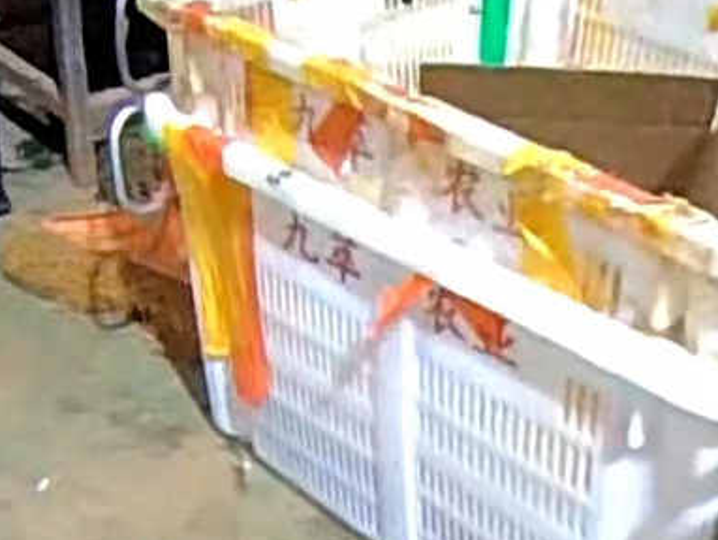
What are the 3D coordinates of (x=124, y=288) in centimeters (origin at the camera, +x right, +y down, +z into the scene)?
(-26.3, 2.1, 149.3)

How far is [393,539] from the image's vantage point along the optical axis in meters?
1.126

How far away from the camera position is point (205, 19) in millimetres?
1028

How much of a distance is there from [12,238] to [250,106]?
593mm

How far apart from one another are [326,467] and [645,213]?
47.6 cm

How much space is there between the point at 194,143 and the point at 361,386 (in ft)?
0.785

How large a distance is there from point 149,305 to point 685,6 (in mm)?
641

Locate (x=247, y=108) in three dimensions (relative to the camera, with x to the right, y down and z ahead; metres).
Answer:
(-0.090, -0.128, 1.081)

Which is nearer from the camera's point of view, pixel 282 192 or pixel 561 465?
pixel 561 465

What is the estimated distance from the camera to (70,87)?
169.0 centimetres

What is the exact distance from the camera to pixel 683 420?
82.1cm

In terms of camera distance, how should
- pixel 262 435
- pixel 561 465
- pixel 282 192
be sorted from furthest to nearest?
pixel 262 435 → pixel 282 192 → pixel 561 465

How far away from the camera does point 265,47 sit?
3.278 ft

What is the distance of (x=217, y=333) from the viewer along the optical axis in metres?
1.211

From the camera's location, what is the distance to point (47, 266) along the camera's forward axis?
151.6cm

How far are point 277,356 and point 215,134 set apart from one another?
0.195 metres

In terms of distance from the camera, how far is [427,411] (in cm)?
101.3

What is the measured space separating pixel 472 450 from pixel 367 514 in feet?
0.605

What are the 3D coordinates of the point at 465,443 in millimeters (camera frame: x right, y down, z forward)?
(79, 129, 995)

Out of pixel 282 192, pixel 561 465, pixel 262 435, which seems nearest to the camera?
pixel 561 465

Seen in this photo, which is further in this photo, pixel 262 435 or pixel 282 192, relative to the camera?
pixel 262 435

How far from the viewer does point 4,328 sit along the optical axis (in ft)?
4.754
